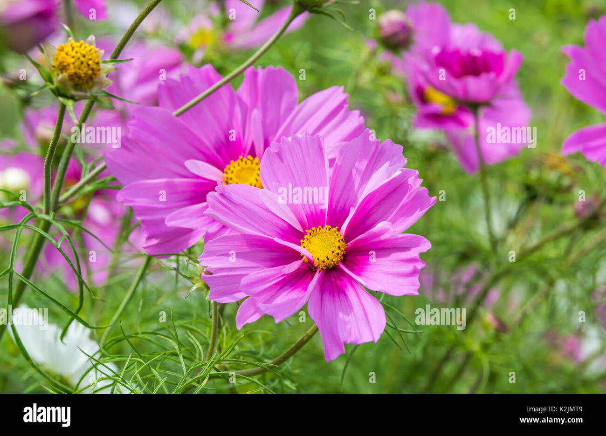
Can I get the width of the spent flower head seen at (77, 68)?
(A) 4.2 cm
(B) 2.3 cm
(B)
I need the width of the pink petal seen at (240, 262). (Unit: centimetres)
1.9 cm
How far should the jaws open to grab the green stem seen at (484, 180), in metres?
0.003 m
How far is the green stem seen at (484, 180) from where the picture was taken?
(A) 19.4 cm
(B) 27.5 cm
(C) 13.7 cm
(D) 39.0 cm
(D)
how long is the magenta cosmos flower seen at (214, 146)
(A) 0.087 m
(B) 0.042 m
(A)
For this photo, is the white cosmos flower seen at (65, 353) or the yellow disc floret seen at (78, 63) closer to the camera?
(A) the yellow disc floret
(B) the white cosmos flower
(A)
